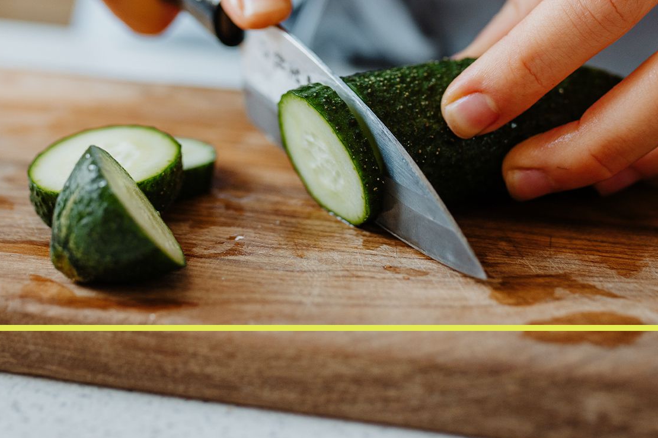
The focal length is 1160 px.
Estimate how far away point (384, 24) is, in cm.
66.2
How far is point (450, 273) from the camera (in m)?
0.417
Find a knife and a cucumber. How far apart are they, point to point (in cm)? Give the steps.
Knife: at (297, 70), depth ~ 48.2 cm
Cucumber: at (416, 130), depth ~ 43.9 cm
Offset in the image plane ~ 5.4 cm
Depth offset = 48.2 - 43.9 = 4.3 cm
Straight-line distance = sqrt(offset in the image plane**2 + depth offset**2) = sqrt(5.4**2 + 4.3**2) = 6.9 cm
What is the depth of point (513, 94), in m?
0.419
